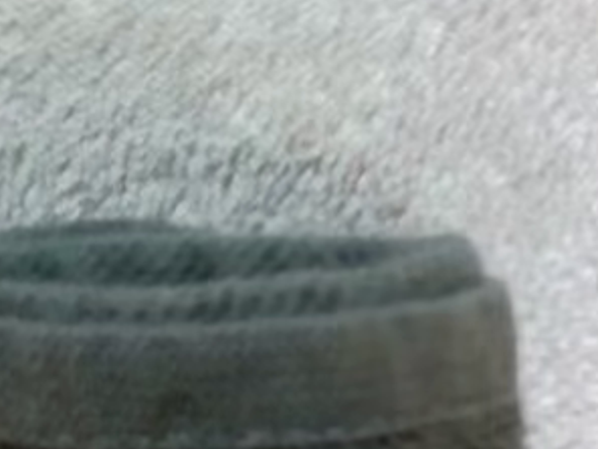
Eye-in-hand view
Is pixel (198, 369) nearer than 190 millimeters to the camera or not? Yes
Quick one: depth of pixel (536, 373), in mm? Approx. 194 millimeters
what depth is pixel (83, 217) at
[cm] Approx. 17.8 centimeters
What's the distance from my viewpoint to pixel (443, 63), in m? Approx. 0.184 meters
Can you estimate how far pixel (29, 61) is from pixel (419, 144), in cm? Approx. 5.9 centimeters
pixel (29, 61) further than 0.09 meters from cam Yes
